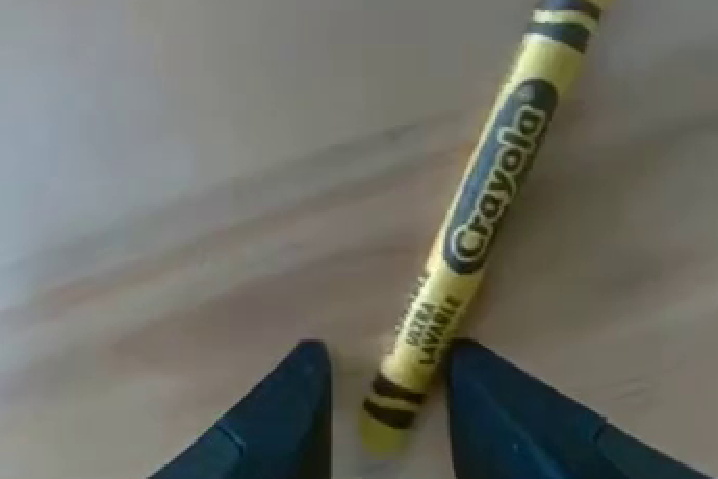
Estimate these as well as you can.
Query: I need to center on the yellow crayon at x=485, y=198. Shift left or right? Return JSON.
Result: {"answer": "right"}
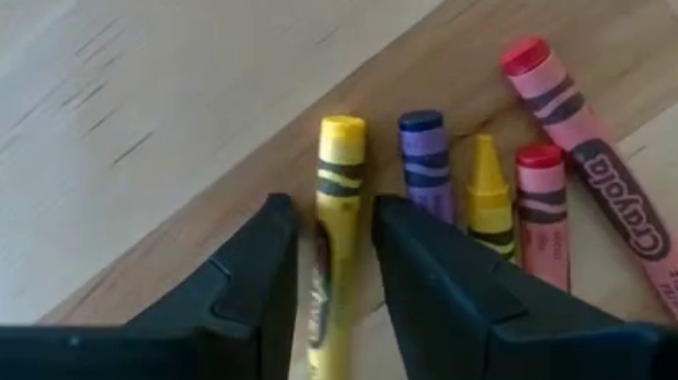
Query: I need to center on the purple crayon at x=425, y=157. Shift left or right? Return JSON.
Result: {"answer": "right"}
